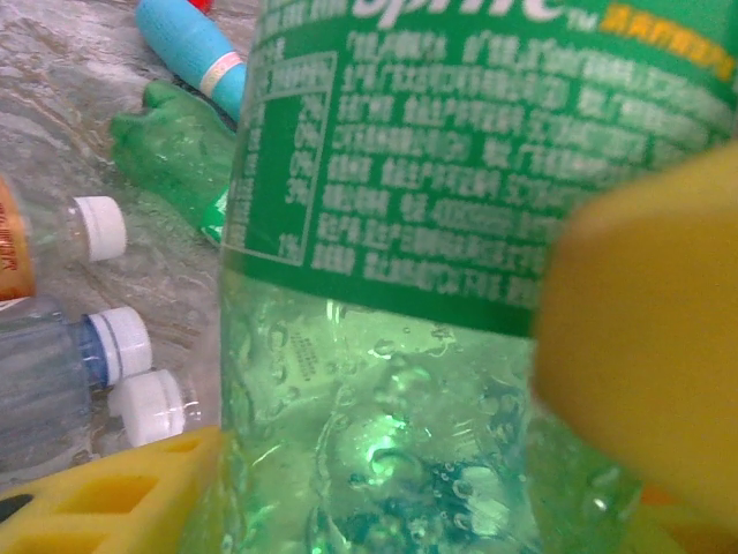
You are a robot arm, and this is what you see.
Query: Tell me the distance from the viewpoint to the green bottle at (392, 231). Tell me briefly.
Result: 2.3 in from the camera.
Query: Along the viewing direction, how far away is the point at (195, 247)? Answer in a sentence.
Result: That's 10.8 in.
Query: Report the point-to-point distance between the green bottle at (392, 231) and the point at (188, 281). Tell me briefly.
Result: Approximately 9.0 in.
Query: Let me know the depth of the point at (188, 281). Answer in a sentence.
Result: The depth is 10.3 in.
